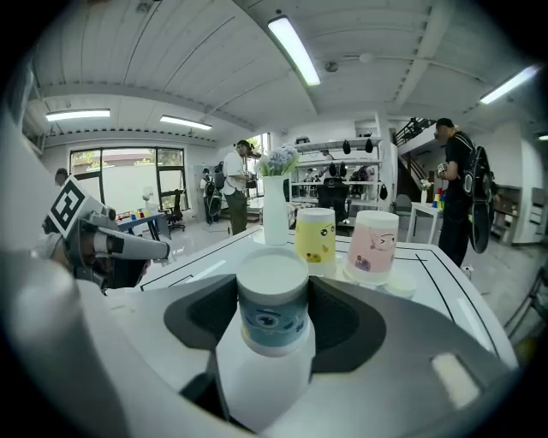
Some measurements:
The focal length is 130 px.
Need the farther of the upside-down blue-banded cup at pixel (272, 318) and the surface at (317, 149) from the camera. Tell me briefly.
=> Farther: the surface at (317, 149)
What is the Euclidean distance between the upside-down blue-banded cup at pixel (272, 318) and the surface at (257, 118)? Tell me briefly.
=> Looks like 411 cm.
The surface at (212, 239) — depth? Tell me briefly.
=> Close to 258 cm.
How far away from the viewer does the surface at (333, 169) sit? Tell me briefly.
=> Roughly 233 cm from the viewpoint.
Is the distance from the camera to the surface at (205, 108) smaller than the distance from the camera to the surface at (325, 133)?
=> yes
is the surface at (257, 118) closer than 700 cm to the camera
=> yes
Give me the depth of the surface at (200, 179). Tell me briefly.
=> About 374 cm.
